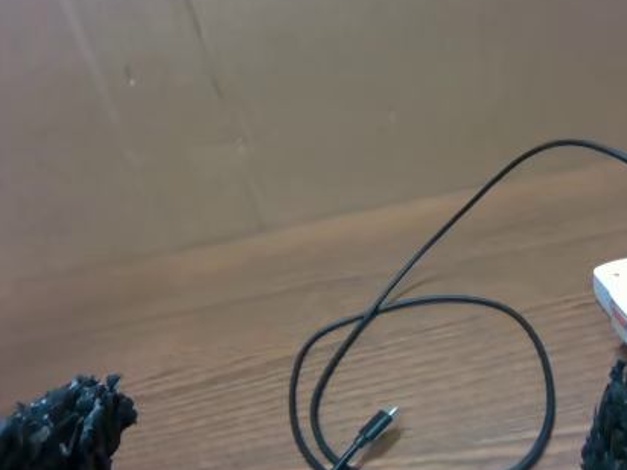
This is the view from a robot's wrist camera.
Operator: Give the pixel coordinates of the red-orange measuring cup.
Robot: I don't see a red-orange measuring cup.
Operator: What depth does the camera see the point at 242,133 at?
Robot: 615 millimetres.
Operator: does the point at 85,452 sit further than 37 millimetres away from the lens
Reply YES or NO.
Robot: YES.
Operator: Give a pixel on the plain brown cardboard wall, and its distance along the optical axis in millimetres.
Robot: 335,92, 580 millimetres
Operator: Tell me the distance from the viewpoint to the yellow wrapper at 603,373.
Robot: I don't see the yellow wrapper anywhere in the frame.
